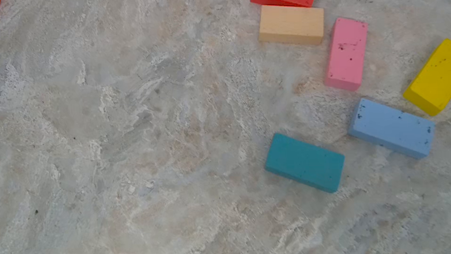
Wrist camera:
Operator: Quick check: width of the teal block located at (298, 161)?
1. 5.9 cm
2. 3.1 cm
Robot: 2
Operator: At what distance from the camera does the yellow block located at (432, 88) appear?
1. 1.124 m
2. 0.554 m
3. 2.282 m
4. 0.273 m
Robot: 4
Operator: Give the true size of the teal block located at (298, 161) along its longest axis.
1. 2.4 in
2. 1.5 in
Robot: 1
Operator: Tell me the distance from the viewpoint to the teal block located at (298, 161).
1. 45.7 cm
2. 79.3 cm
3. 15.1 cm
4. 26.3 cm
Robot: 4
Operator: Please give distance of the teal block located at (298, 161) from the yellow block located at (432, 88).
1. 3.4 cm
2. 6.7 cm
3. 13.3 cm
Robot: 3
